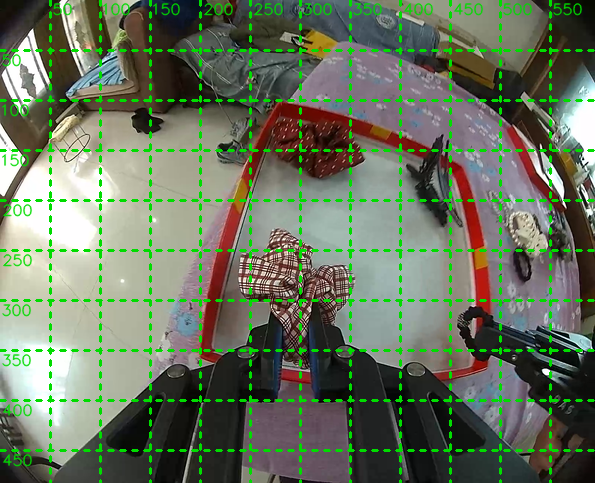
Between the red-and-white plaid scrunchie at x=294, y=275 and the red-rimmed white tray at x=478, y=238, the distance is 23.9 cm.
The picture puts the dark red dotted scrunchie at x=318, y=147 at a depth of 20.1 cm.
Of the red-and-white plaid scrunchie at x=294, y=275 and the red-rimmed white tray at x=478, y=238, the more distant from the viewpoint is the red-rimmed white tray.
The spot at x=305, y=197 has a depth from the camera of 20.7 cm.
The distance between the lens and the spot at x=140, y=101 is 117.2 cm.
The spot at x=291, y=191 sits 20.8 cm from the camera.
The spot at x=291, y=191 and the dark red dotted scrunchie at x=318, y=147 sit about 5.0 cm from each other.
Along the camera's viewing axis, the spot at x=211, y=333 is 15.1 cm out.
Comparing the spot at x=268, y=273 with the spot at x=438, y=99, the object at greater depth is the spot at x=438, y=99.
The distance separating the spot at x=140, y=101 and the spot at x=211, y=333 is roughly 193.7 cm.
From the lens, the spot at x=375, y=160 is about 24.1 cm away.
